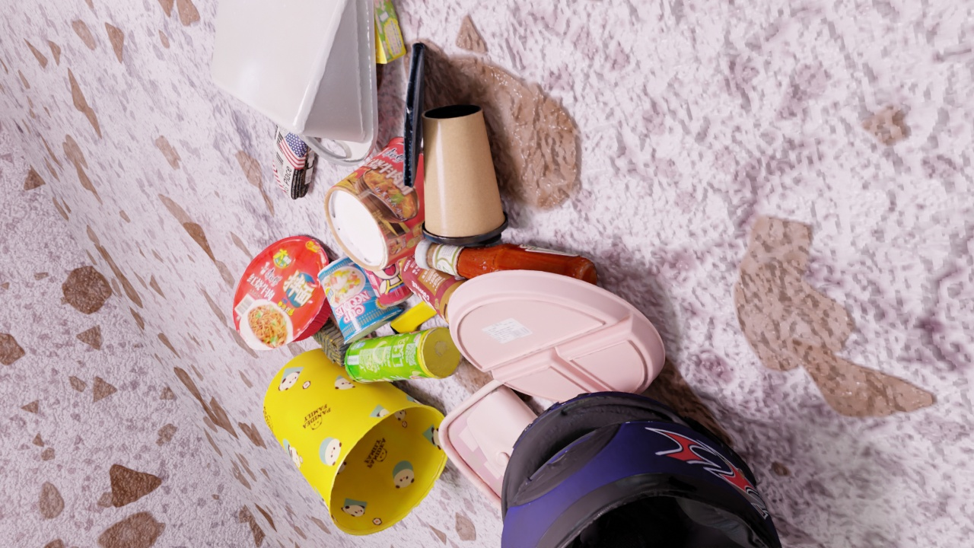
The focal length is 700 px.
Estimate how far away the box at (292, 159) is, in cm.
98.6
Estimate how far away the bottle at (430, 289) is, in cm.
84.4
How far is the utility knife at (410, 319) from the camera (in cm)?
99.8
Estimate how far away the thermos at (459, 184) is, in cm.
71.9
